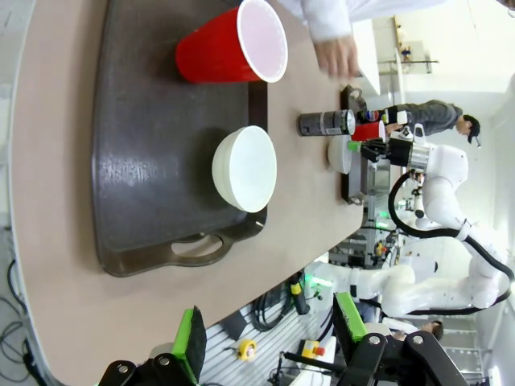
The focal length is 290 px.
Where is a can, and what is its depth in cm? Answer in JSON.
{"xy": [339, 122], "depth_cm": 55.1}
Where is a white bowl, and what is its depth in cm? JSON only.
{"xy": [244, 169], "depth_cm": 35.9}
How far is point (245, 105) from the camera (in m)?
0.444
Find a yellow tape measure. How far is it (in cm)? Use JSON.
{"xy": [247, 346], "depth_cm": 72.9}
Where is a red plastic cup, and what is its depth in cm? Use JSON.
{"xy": [240, 46], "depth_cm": 24.6}
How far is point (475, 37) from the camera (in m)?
3.014
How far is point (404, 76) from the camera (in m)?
3.706
